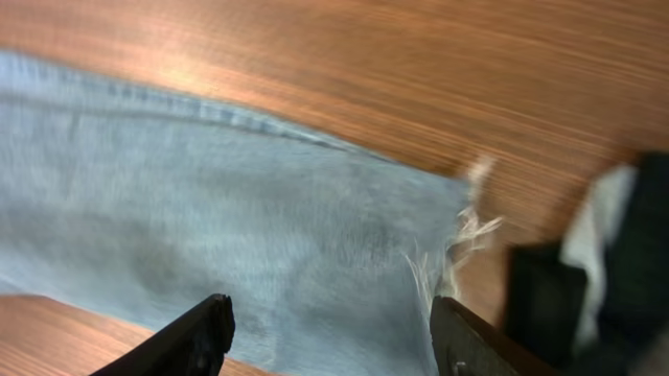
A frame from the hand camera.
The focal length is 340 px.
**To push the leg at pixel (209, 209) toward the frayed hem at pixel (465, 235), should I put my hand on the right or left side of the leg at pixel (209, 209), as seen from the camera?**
left

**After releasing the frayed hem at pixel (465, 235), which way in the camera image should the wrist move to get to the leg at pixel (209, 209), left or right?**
left

